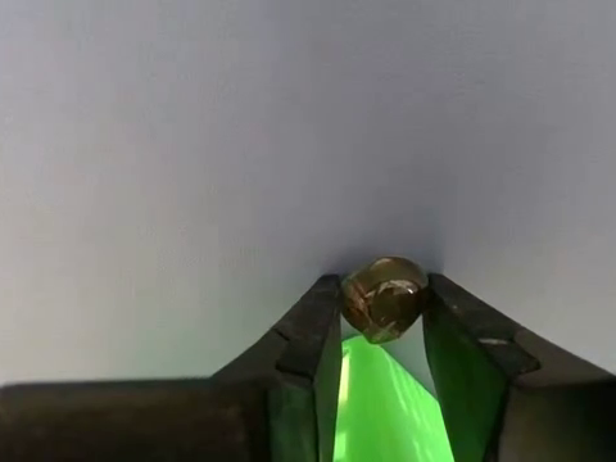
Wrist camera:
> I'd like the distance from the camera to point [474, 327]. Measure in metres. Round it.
0.07 m
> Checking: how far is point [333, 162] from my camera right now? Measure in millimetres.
78 mm
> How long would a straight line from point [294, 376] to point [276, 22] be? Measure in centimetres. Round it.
5 cm
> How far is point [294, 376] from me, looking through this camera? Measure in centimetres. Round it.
6 cm
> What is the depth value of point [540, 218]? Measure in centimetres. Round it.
8 cm
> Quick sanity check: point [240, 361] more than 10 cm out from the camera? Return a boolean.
False
